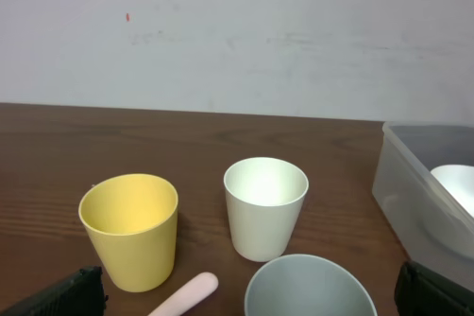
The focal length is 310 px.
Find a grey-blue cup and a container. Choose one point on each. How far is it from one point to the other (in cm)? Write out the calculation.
Grey-blue cup: pixel (308, 302), depth ≈ 21.9 cm
Container: pixel (433, 225), depth ≈ 27.0 cm
Offset in the image plane ≈ 13.1 cm
Depth offset = 27.0 − 21.9 = 5.1 cm
Straight-line distance = √(offset in the image plane² + depth offset²) = √(13.1² + 5.1²) = 14.1 cm
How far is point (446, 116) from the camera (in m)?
0.59
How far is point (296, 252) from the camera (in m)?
0.32
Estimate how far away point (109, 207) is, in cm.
27.1
